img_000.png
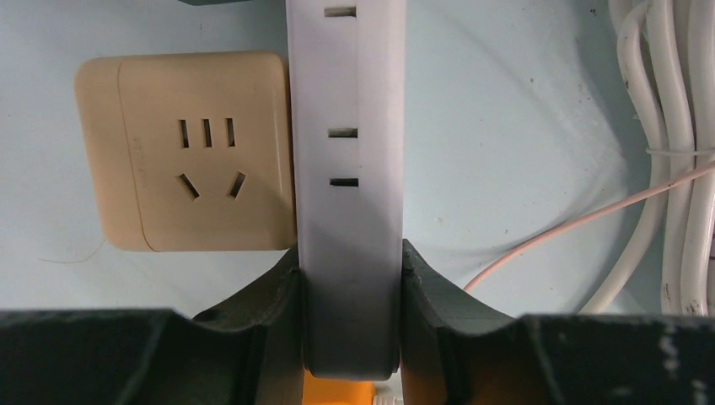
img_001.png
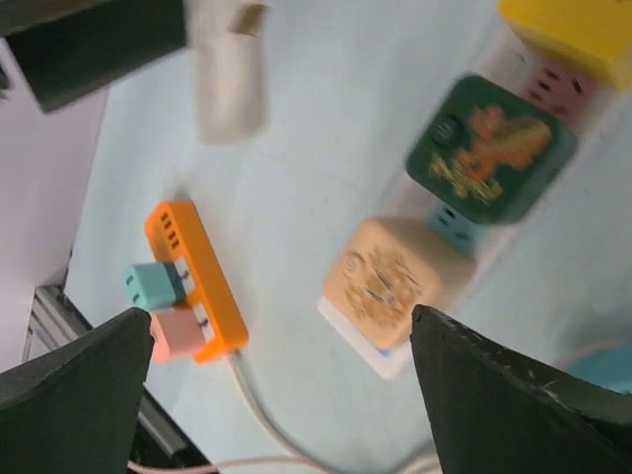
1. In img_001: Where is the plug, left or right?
left
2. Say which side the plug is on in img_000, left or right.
left
